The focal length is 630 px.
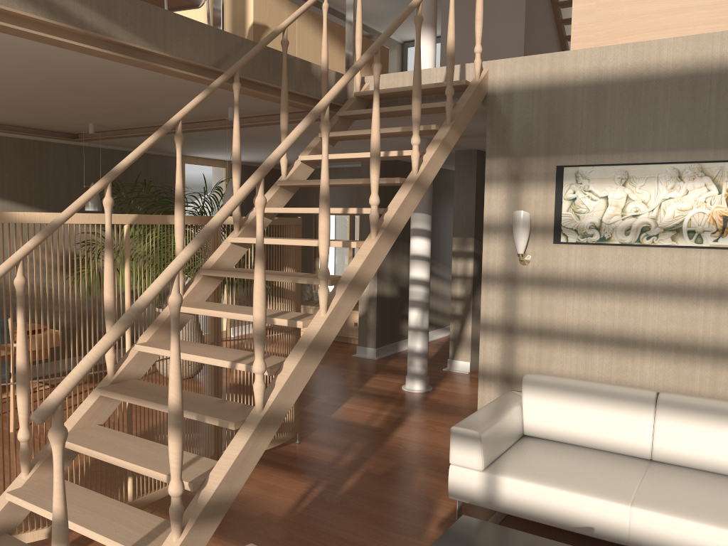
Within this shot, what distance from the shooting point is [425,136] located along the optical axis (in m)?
5.74

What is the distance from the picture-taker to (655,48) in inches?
144

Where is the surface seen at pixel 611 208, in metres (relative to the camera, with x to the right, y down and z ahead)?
(1.50, -0.39, 3.82)

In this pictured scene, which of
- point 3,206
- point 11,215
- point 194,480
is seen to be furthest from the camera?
point 3,206

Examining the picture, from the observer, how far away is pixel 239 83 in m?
3.55

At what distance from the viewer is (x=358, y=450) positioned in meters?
4.49

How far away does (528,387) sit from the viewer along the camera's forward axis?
3.71 m

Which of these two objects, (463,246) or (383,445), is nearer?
(383,445)

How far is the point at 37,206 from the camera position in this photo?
6.31 metres

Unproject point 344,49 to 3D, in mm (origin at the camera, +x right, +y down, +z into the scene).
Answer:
(-198, -2262, 6378)

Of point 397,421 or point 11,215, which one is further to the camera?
point 397,421

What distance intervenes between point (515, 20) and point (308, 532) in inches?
261

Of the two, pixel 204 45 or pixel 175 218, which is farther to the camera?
pixel 204 45

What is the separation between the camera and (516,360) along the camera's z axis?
421 cm

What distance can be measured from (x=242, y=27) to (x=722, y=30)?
141 inches

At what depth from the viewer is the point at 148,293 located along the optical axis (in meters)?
1.99

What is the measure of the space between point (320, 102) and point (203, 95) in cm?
95

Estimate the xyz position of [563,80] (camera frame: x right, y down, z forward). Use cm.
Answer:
(124, -120, 393)

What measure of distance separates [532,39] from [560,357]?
529 centimetres

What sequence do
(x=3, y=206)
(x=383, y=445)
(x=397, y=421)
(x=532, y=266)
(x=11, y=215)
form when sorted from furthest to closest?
1. (x=3, y=206)
2. (x=397, y=421)
3. (x=383, y=445)
4. (x=532, y=266)
5. (x=11, y=215)

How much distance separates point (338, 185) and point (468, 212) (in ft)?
10.6

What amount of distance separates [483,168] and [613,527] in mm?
4594

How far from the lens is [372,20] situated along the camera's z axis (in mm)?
10982
